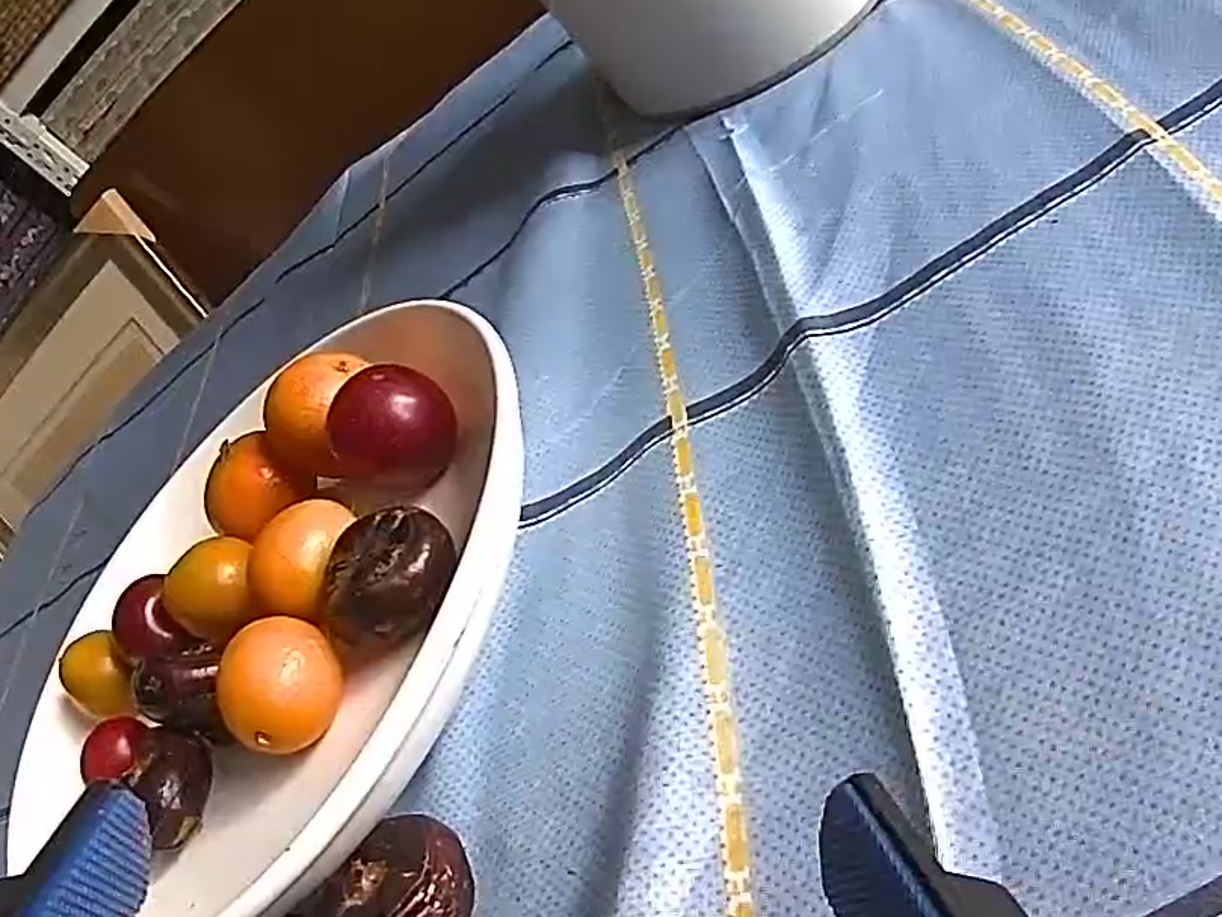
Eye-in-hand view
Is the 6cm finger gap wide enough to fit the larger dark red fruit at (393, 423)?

Yep

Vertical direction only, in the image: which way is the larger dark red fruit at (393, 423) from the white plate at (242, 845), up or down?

Up

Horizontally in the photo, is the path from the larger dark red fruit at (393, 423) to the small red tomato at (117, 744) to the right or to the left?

Left

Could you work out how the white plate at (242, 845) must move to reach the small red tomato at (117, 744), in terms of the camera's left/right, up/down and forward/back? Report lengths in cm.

5.8cm to the left, 1.7cm up, 4.7cm forward

